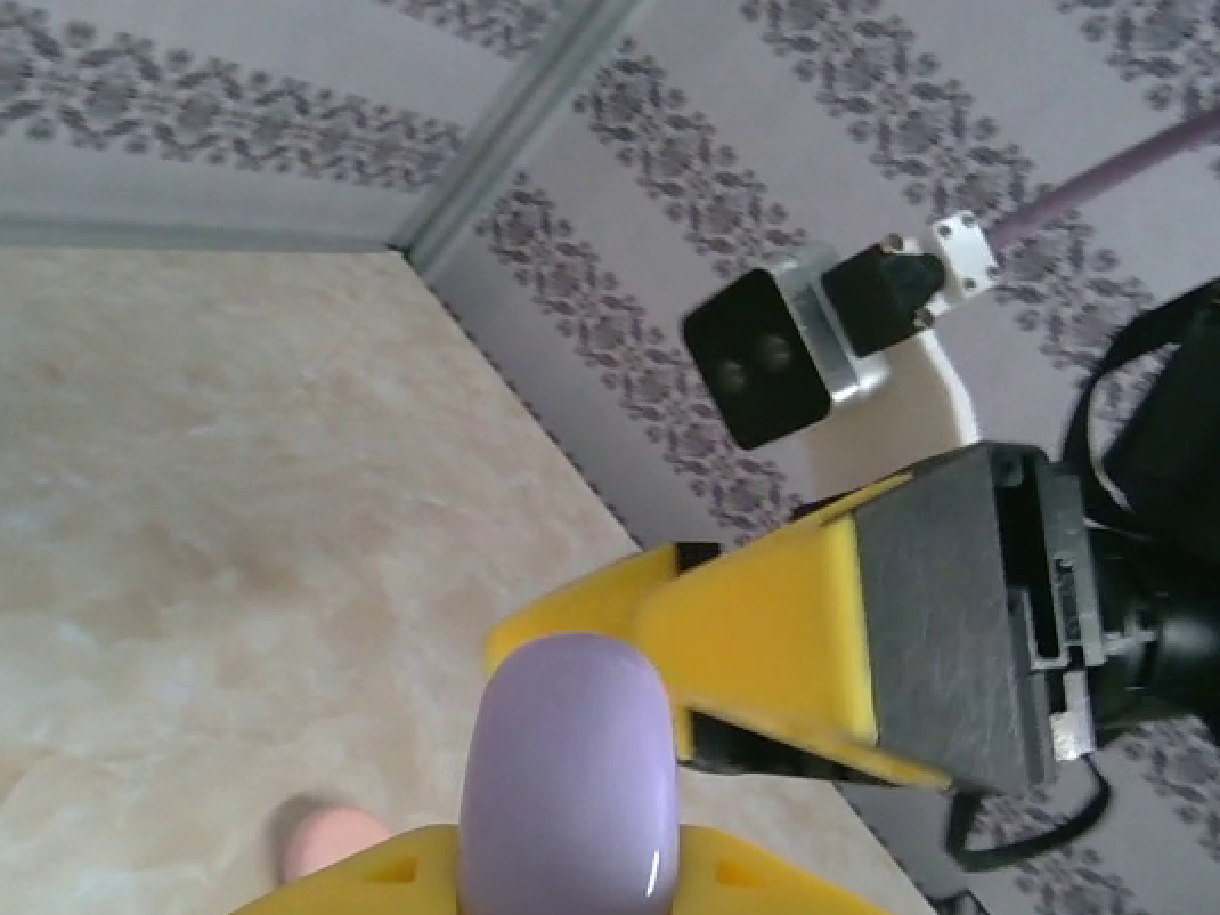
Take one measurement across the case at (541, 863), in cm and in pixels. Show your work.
Physical size ≈ 1.8 cm
Endpoints: (459, 863), (678, 863)
Size in pixels = 678 − 459 = 219 px
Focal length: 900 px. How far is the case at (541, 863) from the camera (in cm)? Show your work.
Distance from the camera = focal length × physical size ÷ size in pixels = 900 × 1.8 ÷ 219 = 7.4 cm
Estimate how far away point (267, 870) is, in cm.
35.1
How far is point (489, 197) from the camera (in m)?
0.768
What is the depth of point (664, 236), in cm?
71.6
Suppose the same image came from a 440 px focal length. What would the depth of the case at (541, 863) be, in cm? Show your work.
Distance from the camera = focal length × physical size ÷ size in pixels = 440 × 1.8 ÷ 219 = 3.6 cm
